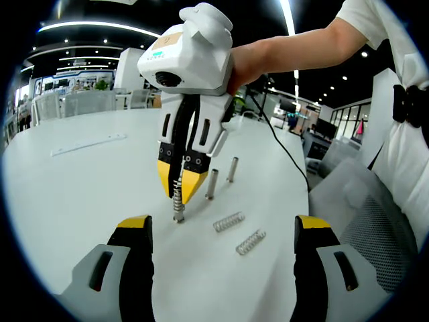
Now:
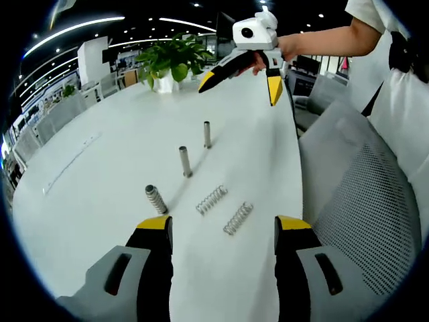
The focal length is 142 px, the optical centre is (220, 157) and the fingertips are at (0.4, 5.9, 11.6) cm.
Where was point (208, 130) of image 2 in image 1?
[235, 165]
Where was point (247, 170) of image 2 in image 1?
[263, 206]
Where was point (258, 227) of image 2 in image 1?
[266, 253]
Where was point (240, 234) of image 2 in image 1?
[250, 256]
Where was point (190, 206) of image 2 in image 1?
[208, 222]
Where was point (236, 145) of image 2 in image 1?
[255, 185]
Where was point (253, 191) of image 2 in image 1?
[265, 223]
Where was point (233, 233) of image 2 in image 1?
[244, 254]
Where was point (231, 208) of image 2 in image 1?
[245, 233]
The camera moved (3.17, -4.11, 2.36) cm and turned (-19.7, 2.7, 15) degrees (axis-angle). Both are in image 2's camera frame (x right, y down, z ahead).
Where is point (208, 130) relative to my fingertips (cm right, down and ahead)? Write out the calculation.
In image 1: (235, 165)
Lens distortion: small
Without the rotation = (235, 165) rotated by (19.7, -2.7, -15) degrees = (224, 112)
Shift in y = 112 - 130 = -18 px
Pixels from centre = 112 - 157 = -45 px
Depth = (focal length * move down - pixels from centre * move ahead) / shift = (142 * (-4.11) - (-45) * 2.36) / (-18) = (-583.62 - (-106.2)) / (-18) = -477.42 / (-18) = 26.5 cm
Right of the camera ~ -2.4 cm
Down from the camera ~ -5.1 cm
Offset = (right, down, depth) - fingertips = (-2.4, -5.1, 26.5) - (0.4, 5.9, 11.6) = (-2.8, -11.0, 14.9) cm
If I closed now, would that point be between the fingertips? no
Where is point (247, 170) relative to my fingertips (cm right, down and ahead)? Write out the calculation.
In image 1: (263, 206)
Lens distortion: too large to triangulate
Estimated depth ~ 25.1 cm
Right of the camera = (x - centre x) * depth / focal length = (247 - 220) * 25.1 / 142 = 4.8 cm
Down from the camera = (y - centre y) * depth / focal length = (170 - 157) * 25.1 / 142 = 2.3 cm
Offset = (right, down, depth) - fingertips = (4.8, 2.3, 25.1) - (0.4, 5.9, 11.6) = (4.4, -3.6, 13.5) cm
If I closed now, would that point be between the fingertips? no
